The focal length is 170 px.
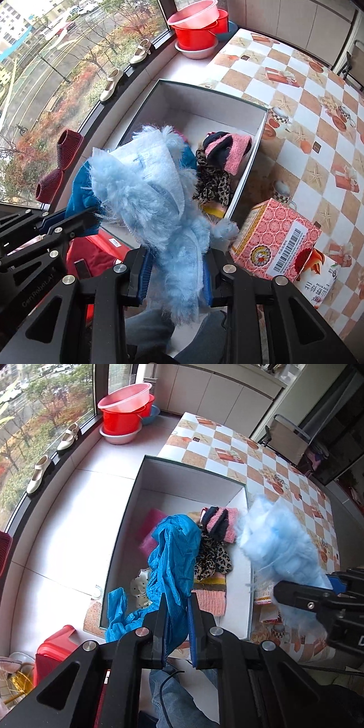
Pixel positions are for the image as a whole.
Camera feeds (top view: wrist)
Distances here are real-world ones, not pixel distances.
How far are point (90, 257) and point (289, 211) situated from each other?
0.72 metres

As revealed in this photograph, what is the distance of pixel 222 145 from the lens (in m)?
0.25

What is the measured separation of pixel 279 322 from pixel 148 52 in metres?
1.32

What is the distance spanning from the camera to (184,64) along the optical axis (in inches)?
43.73

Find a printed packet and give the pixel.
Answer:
(317, 277)

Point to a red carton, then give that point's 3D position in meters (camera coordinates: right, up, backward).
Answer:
(275, 238), at (0.096, -0.056, -0.150)

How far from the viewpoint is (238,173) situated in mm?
299

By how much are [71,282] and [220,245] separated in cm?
8.9

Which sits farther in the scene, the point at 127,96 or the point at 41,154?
the point at 41,154

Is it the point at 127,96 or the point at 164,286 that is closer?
the point at 164,286

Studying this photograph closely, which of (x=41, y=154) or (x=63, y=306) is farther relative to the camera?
(x=41, y=154)

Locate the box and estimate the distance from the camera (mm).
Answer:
(202,98), 292 mm

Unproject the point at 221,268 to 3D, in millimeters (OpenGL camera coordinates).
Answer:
(20, -43, -77)

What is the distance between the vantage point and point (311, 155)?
0.30 m

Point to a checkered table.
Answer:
(328, 112)

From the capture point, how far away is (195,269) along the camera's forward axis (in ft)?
0.28

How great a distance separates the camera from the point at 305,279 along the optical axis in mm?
194

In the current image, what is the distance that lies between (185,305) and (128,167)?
0.09 m

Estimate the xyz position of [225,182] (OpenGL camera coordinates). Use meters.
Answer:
(0.071, -0.001, -0.278)

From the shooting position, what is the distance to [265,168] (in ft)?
1.02

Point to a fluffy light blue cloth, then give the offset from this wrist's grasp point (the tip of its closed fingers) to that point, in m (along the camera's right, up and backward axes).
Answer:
(152, 196), offset (-0.012, 0.036, 0.039)

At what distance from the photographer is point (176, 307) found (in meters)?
0.08
